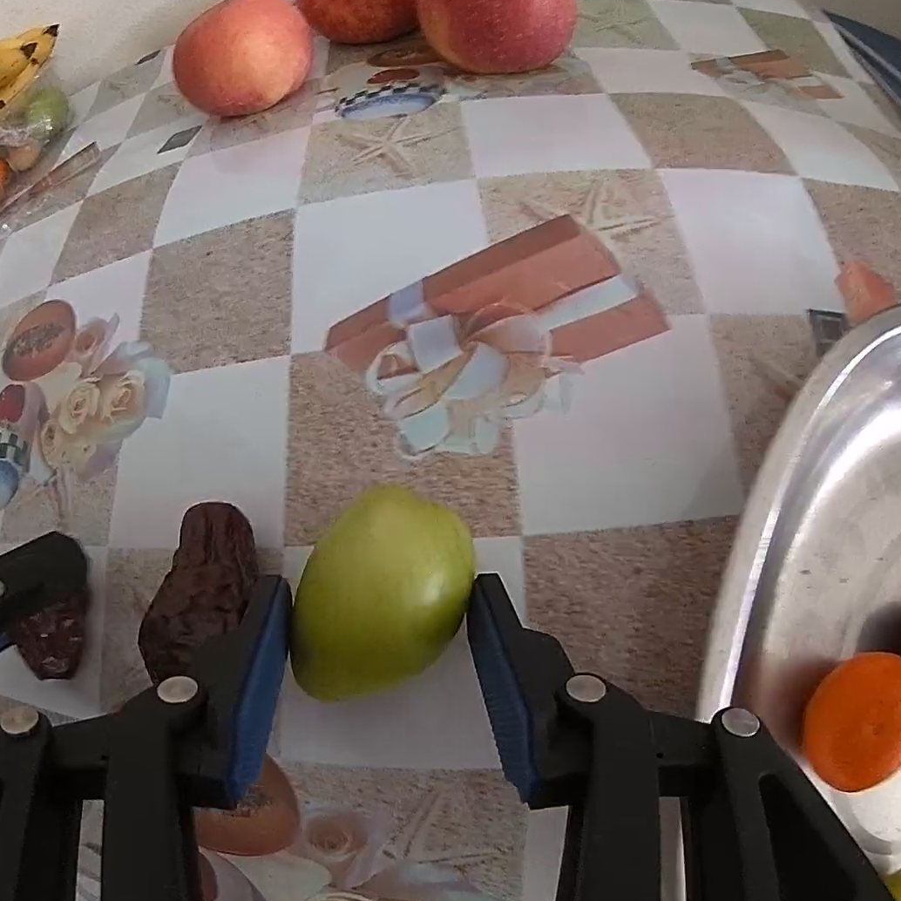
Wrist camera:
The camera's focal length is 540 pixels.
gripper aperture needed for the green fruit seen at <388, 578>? 3.6 cm
